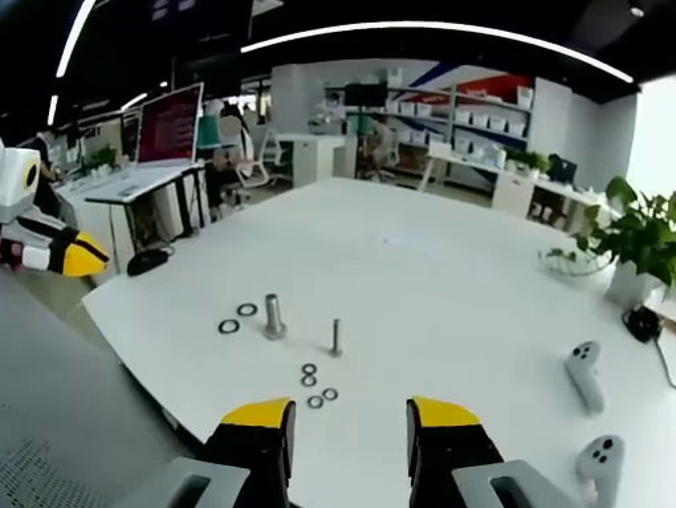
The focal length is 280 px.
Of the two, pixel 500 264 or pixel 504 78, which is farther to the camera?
pixel 504 78

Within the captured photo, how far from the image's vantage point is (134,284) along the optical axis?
49.4 cm

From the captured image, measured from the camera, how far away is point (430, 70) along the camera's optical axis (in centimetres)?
480.2

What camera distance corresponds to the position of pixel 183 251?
0.632 meters

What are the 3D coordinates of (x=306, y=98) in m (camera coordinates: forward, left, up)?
(5.898, 0.725, 3.675)

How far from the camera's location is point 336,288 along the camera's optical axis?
0.509 m

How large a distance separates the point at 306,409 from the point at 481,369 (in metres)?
0.246

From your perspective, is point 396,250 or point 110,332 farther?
point 396,250

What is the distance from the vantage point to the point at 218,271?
1.810 feet

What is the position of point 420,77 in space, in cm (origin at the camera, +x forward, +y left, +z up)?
(495.7, -172.8, 379.1)

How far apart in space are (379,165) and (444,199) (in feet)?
12.604

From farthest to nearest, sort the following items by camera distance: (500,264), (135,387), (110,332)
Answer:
(500,264) → (110,332) → (135,387)

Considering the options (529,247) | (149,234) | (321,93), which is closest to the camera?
(529,247)

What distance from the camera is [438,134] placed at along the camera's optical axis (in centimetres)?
514.7

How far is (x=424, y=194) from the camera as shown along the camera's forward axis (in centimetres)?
117.2

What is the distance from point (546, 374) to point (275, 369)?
1.326 feet

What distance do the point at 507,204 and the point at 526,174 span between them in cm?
70.0

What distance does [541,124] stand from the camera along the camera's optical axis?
3.846 m

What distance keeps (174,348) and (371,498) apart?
1.095 ft

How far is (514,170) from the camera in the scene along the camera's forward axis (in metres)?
2.927

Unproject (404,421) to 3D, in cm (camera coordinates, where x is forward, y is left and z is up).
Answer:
(27.1, -7.6, -18.7)

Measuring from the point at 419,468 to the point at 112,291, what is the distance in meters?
0.658

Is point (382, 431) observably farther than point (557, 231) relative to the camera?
No
